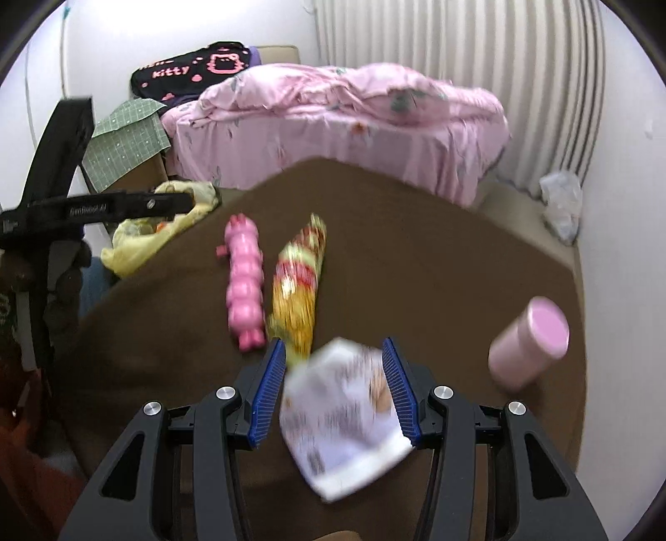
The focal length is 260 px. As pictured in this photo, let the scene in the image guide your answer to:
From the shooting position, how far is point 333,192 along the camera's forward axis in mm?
376

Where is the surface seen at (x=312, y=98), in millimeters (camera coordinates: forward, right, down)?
(597, -58, -511)

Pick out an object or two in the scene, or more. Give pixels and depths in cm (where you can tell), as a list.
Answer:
- pink lidded canister (529, 345): 15.1 cm
- pink cover (341, 124): 51.2 cm
- brown table (437, 258): 28.9 cm
- pink caterpillar toy (246, 283): 21.6 cm
- crumpled white plastic bag (561, 204)
- white printed wrapper (341, 416): 14.3 cm

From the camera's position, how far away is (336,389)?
0.149 m

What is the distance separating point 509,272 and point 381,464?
28.6 centimetres

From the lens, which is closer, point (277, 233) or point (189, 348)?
point (189, 348)

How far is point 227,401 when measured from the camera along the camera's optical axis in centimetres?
7.0

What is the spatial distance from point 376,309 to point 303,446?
139mm

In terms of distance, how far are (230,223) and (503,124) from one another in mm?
1400

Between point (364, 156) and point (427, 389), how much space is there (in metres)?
0.547

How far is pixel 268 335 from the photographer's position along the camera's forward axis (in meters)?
0.198

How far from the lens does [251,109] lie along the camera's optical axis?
0.645 meters

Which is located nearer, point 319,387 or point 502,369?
point 319,387

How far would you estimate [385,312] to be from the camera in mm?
233

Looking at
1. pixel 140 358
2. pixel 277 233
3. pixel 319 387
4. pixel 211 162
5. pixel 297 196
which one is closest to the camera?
pixel 319 387

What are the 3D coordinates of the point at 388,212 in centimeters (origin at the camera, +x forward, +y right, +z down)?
(34.6, 7.7, -9.3)

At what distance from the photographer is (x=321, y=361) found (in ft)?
0.503

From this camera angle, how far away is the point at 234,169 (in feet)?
3.043
